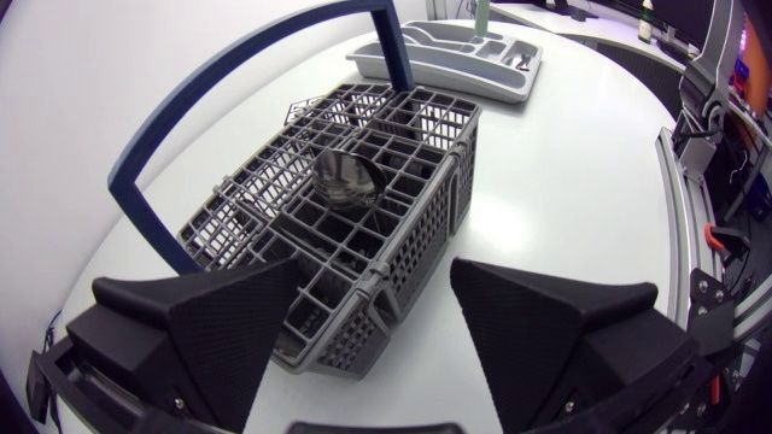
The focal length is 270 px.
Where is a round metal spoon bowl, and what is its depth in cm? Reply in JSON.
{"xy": [348, 180], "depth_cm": 14.3}
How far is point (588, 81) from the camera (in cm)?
41.3
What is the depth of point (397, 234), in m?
0.137
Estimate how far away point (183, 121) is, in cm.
51.8
